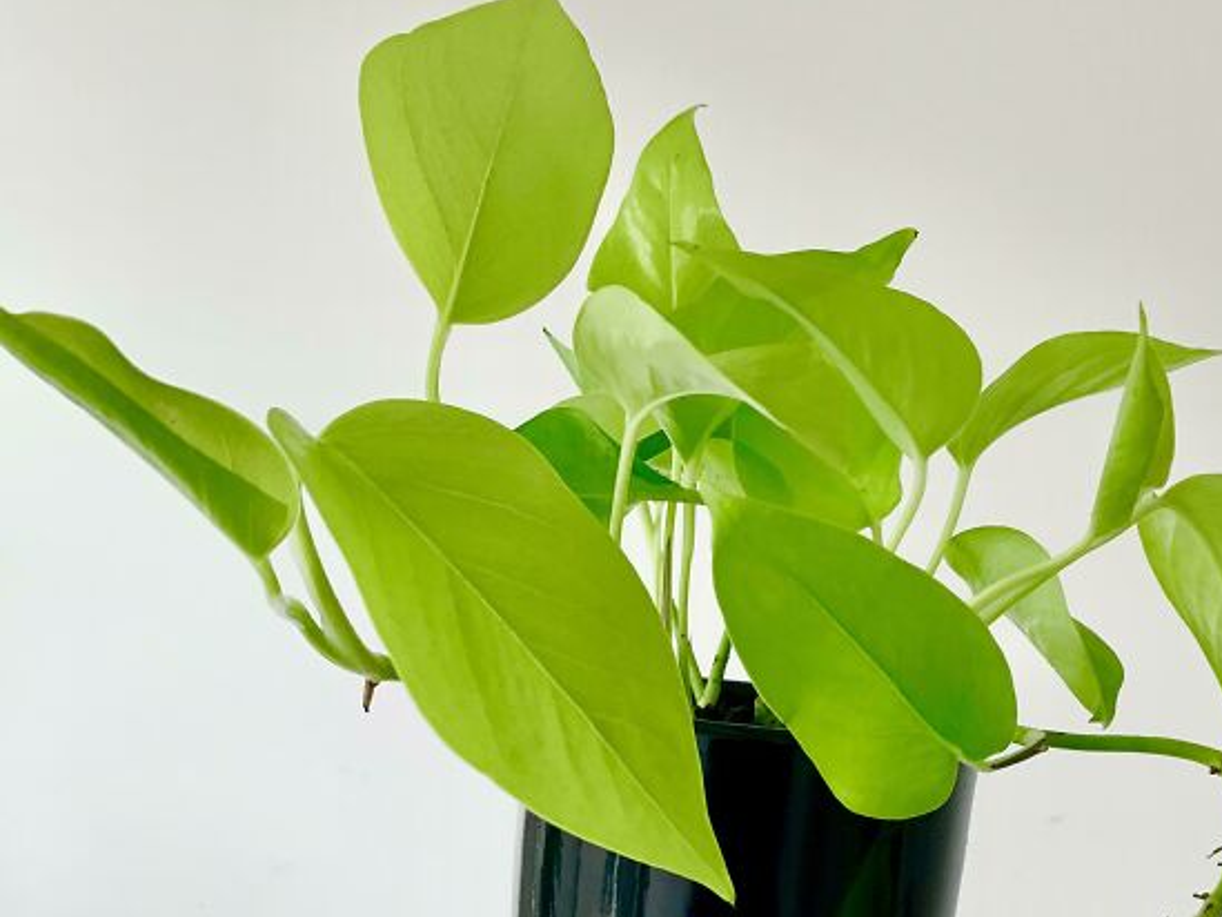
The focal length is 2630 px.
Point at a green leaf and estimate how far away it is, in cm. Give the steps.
Position in the image: (517, 624)
Endpoints: (352, 410), (722, 895)
Apparent size = sqrt((722 - 352)**2 + (895 - 410)**2) = 610 px
True size ~ 13.6 cm
Distance from the camera = focal length * true size / apparent size = 2630 * 13.6 / 610 = 58.6 cm
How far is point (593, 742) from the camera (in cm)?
58.5
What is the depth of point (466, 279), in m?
0.69
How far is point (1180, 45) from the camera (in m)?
1.03
